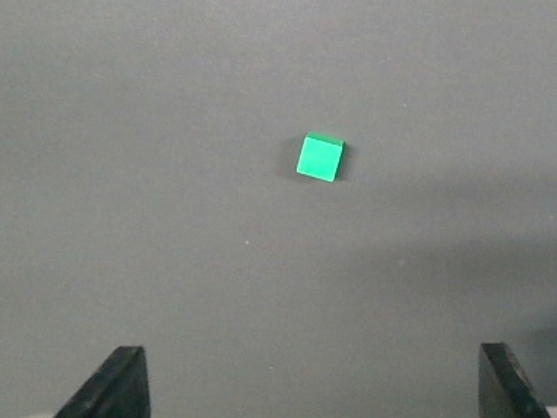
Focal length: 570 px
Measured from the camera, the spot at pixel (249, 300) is 61.8 centimetres away.
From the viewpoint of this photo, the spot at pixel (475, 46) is 50.6 centimetres away.
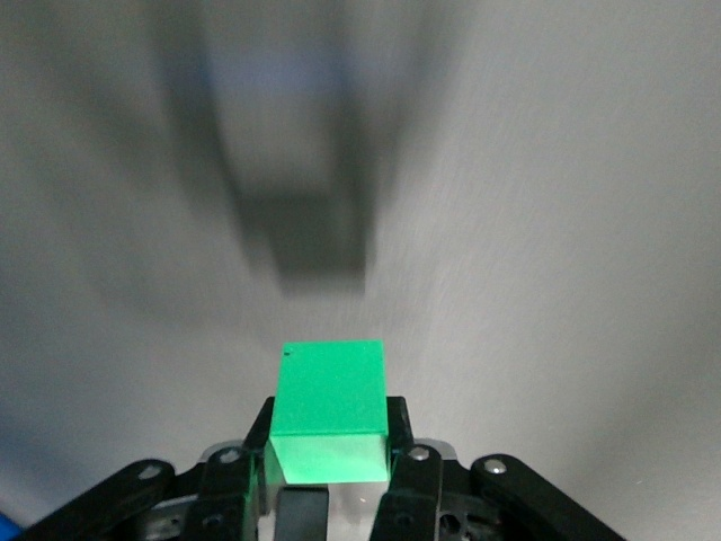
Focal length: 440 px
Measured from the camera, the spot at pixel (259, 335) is 20.3 centimetres away.
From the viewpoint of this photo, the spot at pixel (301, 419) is 12.8 centimetres away.
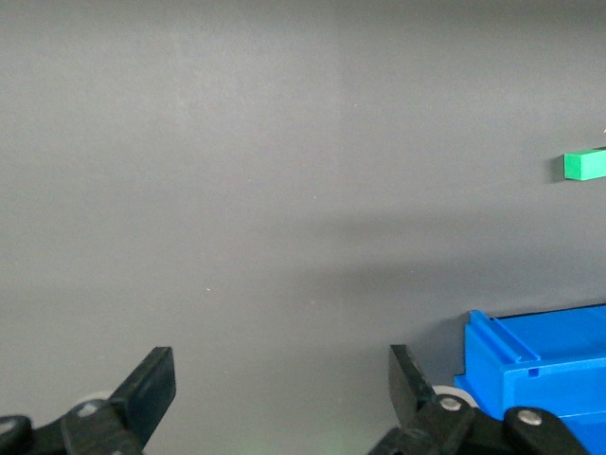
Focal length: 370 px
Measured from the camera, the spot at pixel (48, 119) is 48.8 centimetres away.
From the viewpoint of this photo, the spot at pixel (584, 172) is 49.6 centimetres away.
